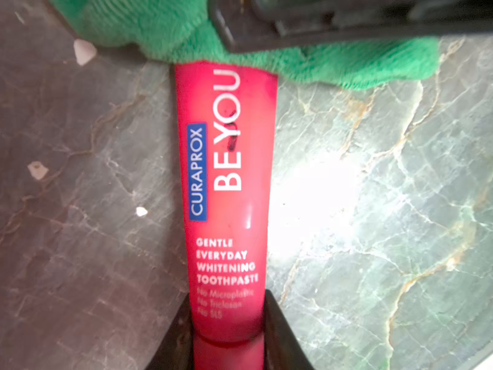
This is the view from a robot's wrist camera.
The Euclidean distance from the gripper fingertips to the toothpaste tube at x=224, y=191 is 5.4 centimeters.
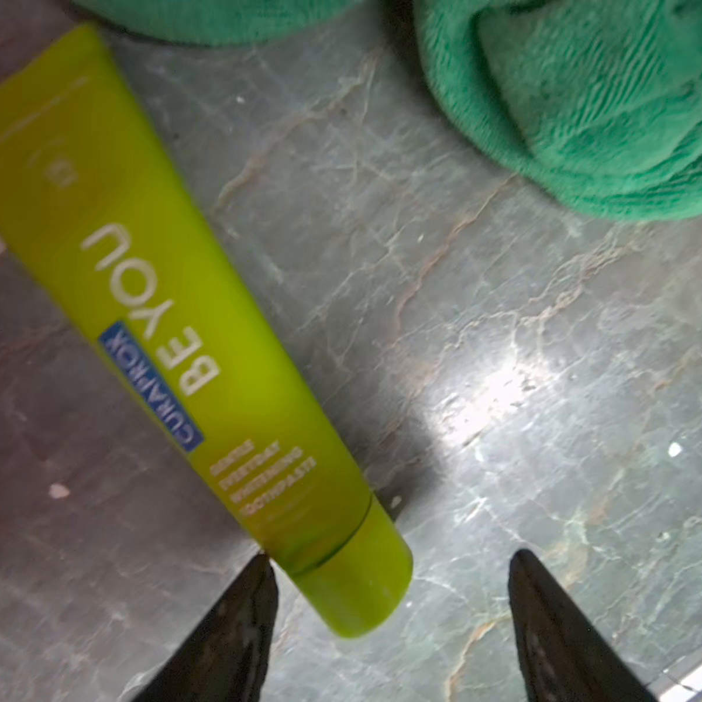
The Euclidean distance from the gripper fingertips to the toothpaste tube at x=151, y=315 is 8.0 centimeters.
